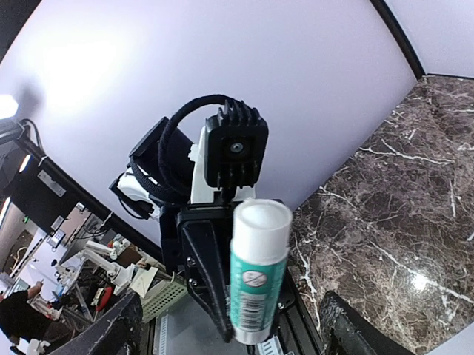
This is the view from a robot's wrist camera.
Need to move the gripper toward the green label located at <255, 284> — which way sideways should it go? right
If the gripper stays where it is, which is farther from its fingertips, the glue stick located at <262, 221> or the barcode located at <252, 303>? glue stick
In the image, should the glue stick located at <262, 221> move up or down to reach the green label located at <255, 284>? down
